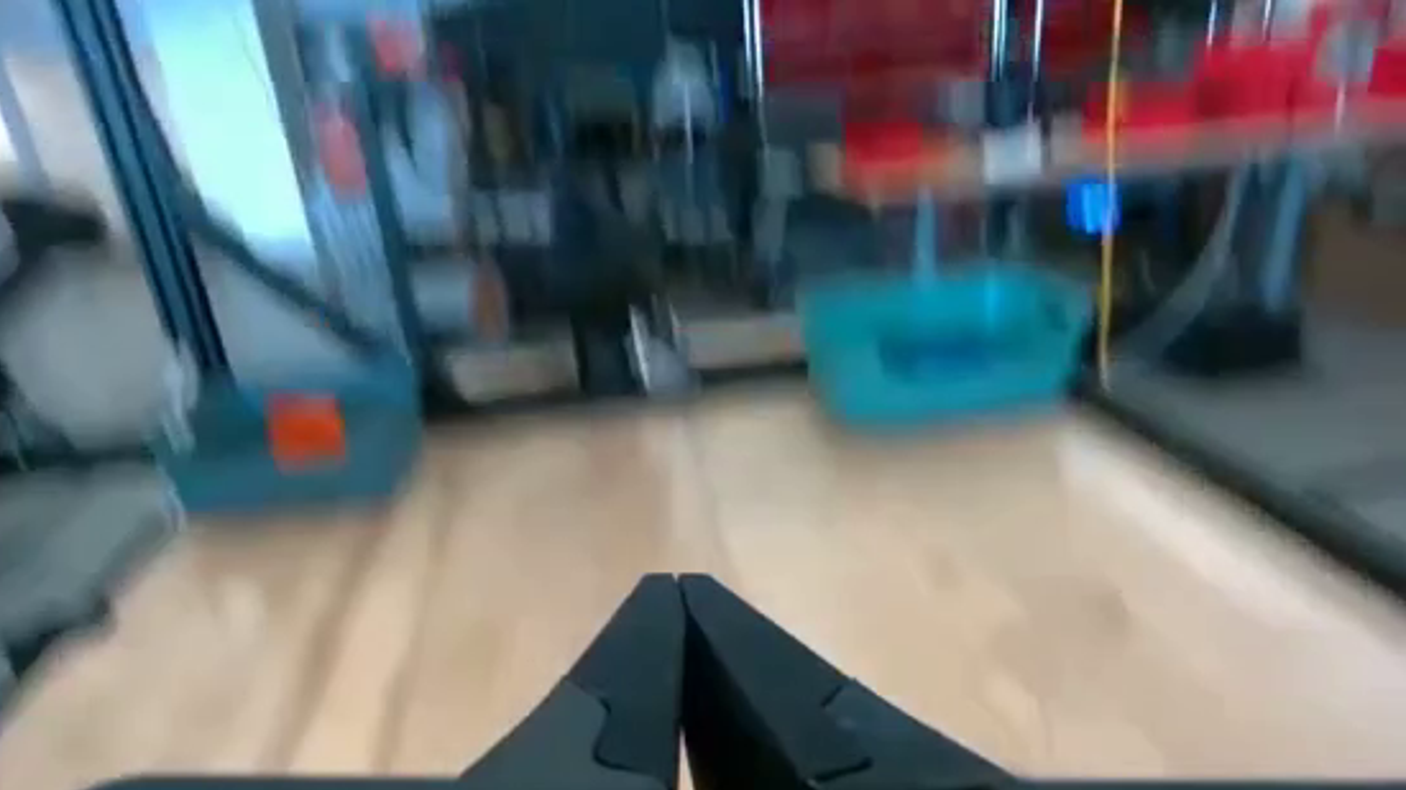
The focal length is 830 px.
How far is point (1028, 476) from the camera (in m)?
0.535
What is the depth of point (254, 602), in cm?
51.6
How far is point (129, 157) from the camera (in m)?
0.651
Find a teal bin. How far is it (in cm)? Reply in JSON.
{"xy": [939, 346], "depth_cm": 71.4}
